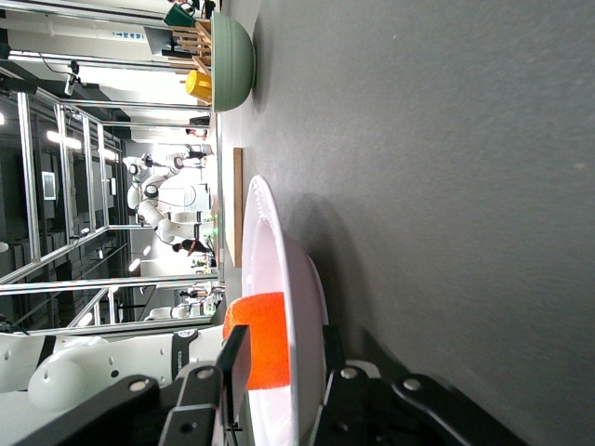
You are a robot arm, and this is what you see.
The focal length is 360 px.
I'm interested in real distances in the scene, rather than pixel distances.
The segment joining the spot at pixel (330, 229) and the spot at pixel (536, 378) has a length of 0.138 m.
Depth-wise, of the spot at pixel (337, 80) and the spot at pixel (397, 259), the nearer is the spot at pixel (397, 259).
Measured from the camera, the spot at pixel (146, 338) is 0.787 m away.
